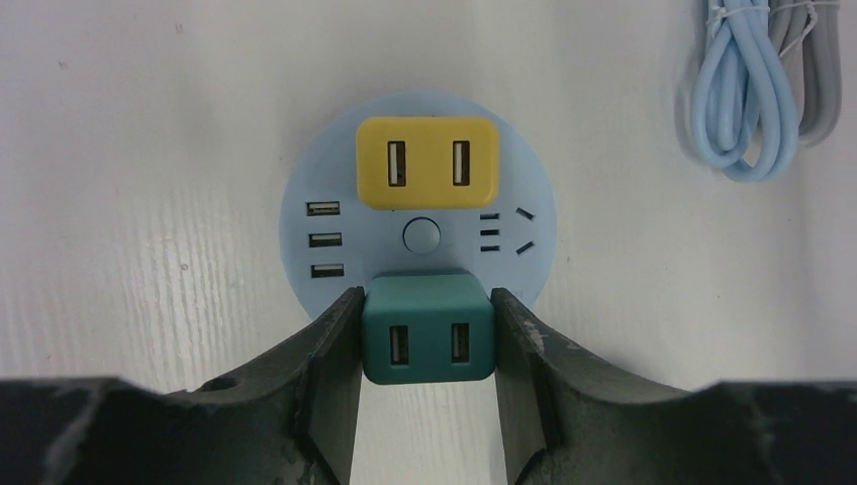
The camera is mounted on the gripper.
Prompt: If each object's y is its pixel distance from the top edge of the image, which is farther from zero, the teal plug seen at column 430, row 310 or the round blue socket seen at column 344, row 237?
Response: the teal plug

Prompt: Reading the photo as a north-up map, which of the yellow plug seen at column 426, row 157 or the round blue socket would you reach first when walking in from its northern edge?
Response: the yellow plug

